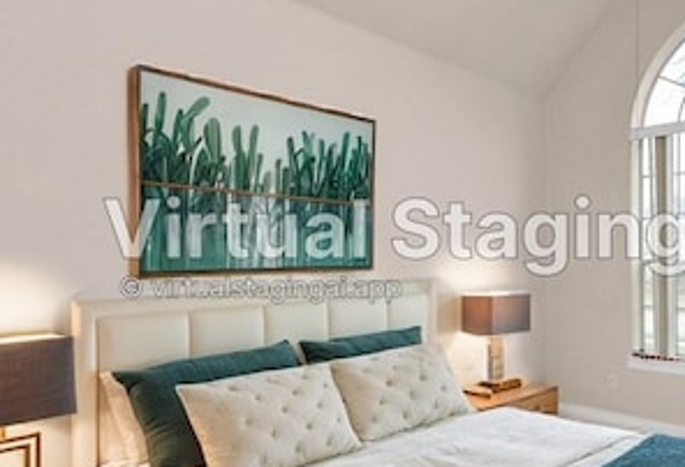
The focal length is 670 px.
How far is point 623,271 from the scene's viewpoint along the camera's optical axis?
4.40 meters

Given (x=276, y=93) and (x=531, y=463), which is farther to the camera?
(x=276, y=93)

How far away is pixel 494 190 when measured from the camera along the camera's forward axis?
445 centimetres

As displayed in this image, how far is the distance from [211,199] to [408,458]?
1405 millimetres

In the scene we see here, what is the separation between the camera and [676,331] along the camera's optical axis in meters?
4.30

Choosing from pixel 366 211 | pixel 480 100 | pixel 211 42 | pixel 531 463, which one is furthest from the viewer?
pixel 480 100

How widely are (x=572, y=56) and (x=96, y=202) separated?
3.41m

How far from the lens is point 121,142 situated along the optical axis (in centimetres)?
287

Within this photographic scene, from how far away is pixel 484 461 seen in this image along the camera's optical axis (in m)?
2.45

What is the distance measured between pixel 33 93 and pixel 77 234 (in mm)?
528

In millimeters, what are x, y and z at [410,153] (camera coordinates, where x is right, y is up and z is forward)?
(430, 473, 3930)

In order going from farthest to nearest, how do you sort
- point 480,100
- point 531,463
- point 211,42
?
point 480,100 > point 211,42 > point 531,463

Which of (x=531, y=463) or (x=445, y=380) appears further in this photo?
(x=445, y=380)

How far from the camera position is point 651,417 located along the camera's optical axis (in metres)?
4.22

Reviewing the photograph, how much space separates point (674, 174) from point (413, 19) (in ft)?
6.89

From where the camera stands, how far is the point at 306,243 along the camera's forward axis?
11.2 feet

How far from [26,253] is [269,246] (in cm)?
100

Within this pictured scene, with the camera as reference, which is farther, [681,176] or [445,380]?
[681,176]

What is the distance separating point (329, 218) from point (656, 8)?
2.69 metres

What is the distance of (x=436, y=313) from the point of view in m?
3.97

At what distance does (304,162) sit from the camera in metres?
3.38

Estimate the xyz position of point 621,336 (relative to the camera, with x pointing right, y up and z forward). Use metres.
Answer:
(1.97, -0.73, 4.39)

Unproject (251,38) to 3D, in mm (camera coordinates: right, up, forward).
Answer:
(-389, 908, 3239)
